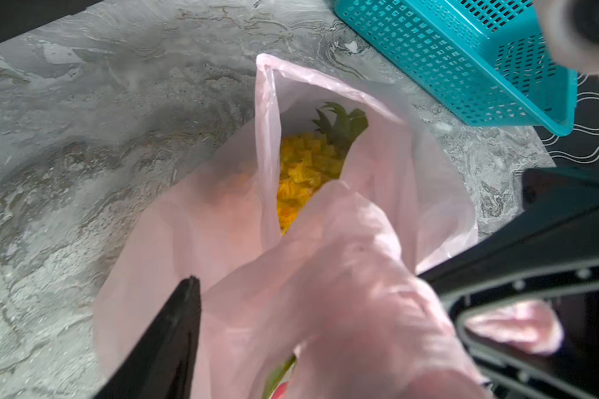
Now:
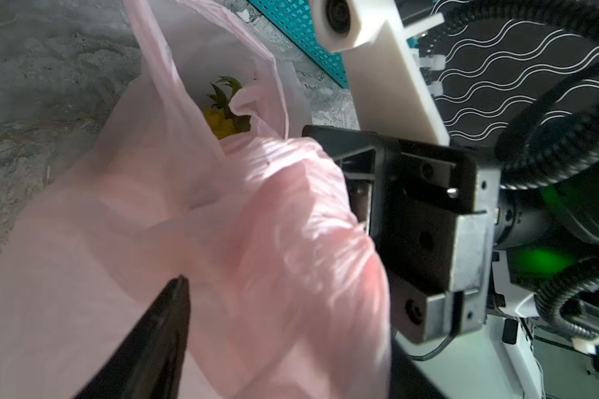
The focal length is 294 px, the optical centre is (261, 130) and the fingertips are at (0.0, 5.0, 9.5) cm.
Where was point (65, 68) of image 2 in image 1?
[195, 91]
